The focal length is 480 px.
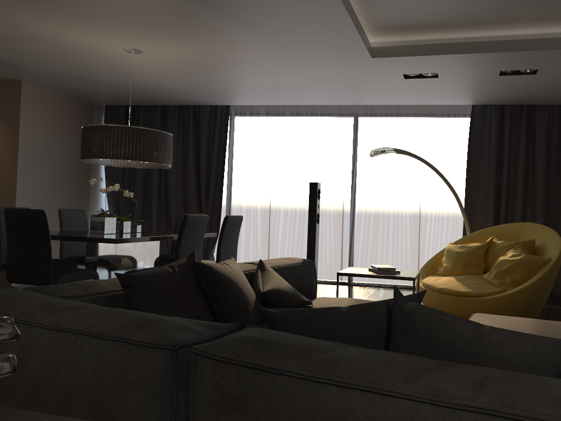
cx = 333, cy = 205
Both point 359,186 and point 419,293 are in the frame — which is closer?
point 419,293

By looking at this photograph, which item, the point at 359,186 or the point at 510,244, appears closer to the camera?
the point at 510,244

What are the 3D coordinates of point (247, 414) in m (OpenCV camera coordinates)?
(-0.19, 0.45, 1.04)

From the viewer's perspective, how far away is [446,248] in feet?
17.0

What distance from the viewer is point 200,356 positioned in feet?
3.66

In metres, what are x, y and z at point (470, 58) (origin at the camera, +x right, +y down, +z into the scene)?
(1.27, -1.36, 4.46)

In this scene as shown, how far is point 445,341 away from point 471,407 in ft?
0.99

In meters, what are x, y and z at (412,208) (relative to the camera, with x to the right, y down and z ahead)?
(1.12, 0.03, 6.83)

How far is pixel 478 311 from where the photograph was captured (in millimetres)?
4126

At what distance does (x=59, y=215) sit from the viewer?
497cm

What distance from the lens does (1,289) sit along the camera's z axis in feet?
5.39

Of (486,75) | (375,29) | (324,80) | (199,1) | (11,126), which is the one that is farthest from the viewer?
(11,126)

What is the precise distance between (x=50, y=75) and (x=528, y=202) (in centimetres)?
610

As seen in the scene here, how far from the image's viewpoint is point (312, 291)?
138 inches

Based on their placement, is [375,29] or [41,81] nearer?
[375,29]

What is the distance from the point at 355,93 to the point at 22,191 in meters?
4.26

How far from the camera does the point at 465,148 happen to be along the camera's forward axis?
6.76 meters

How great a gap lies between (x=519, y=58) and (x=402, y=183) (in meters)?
2.77

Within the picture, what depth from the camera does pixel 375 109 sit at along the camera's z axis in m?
6.92

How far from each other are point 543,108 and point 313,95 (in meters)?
2.96

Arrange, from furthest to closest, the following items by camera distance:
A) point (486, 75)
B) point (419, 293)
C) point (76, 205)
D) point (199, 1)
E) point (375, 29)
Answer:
1. point (76, 205)
2. point (486, 75)
3. point (375, 29)
4. point (199, 1)
5. point (419, 293)

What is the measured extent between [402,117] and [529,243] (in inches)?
116

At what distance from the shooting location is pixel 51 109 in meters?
6.34
